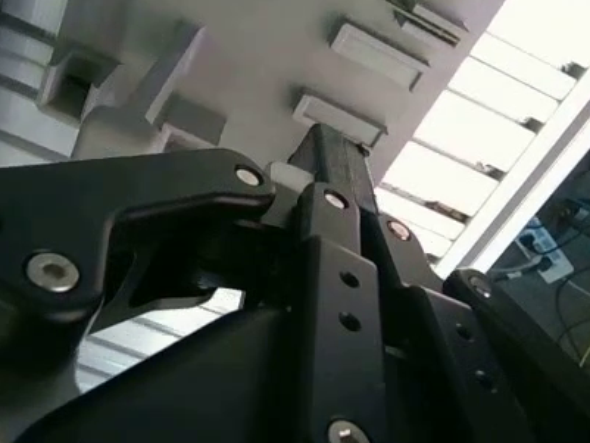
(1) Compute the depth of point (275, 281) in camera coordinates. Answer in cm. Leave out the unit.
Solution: 11.0
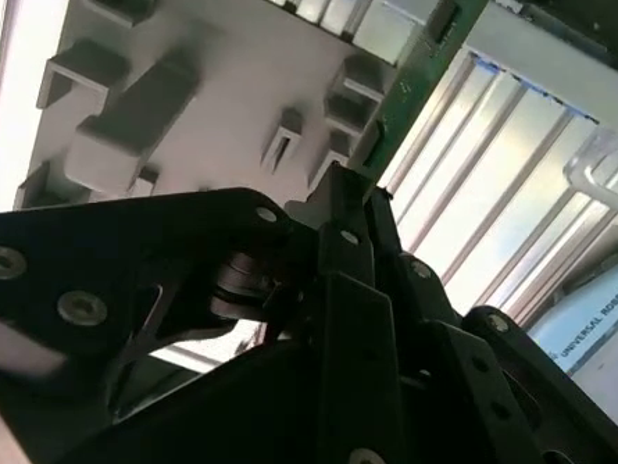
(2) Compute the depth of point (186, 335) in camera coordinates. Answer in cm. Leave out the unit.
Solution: 10.9
